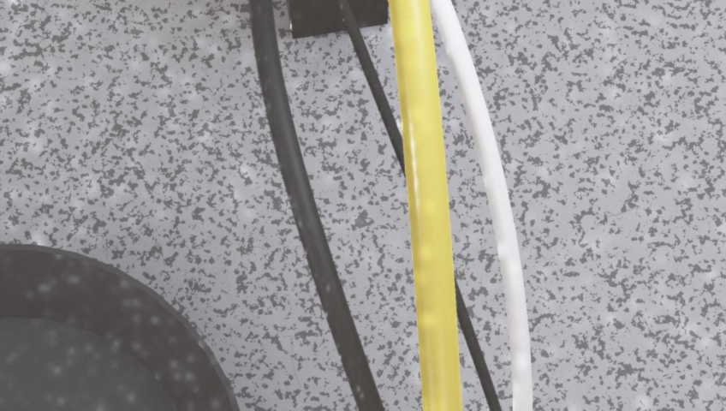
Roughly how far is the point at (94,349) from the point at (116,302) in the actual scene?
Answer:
About 34mm, straight-line.
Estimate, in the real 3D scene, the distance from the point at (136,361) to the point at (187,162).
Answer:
Around 107mm, point to point.
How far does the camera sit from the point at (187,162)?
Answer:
958mm from the camera.
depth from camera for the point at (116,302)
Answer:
Its depth is about 907mm.
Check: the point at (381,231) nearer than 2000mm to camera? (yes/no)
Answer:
yes
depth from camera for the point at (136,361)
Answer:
Maybe 925mm.
